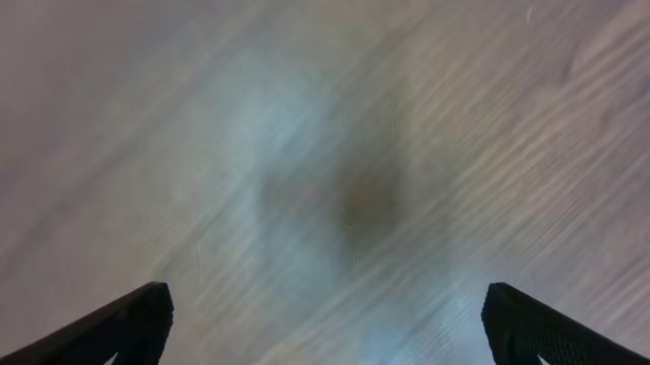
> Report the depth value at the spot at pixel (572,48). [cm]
approx. 26.8 centimeters
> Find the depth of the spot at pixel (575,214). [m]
approx. 0.277 meters
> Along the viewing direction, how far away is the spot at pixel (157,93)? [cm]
approx. 27.1 centimeters
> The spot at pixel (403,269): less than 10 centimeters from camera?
nope
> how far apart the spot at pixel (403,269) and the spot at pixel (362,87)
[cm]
approx. 15.7 centimeters
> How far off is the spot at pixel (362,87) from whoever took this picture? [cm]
approx. 27.0 centimeters
